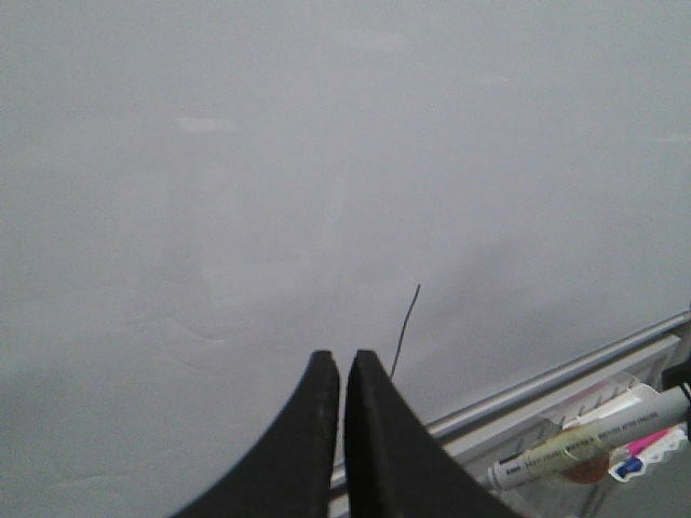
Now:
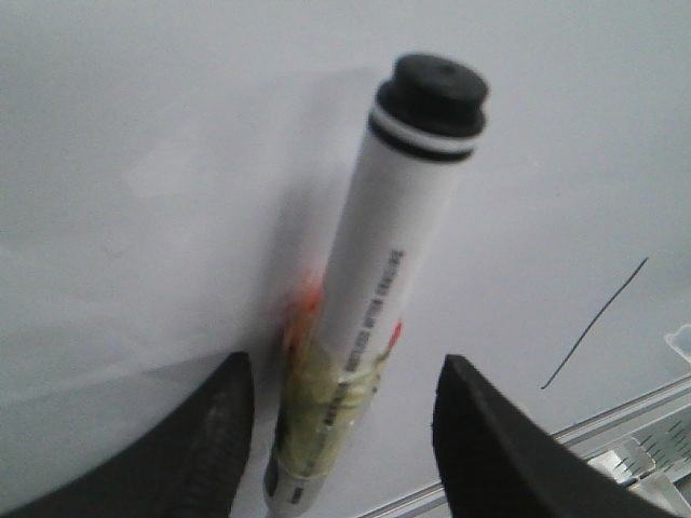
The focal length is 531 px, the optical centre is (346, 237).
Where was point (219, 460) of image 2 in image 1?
on the gripper
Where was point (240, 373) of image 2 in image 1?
on the gripper
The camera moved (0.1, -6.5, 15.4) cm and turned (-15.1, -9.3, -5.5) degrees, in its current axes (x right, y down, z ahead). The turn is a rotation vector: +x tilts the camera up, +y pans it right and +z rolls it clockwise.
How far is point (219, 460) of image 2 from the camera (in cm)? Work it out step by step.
In image 1: it moves with the camera, so can't triangulate
Estimated depth ≈ 9.6 cm
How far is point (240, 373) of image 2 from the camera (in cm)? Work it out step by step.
In image 1: it moves with the camera, so can't triangulate
Estimated depth ≈ 10.5 cm
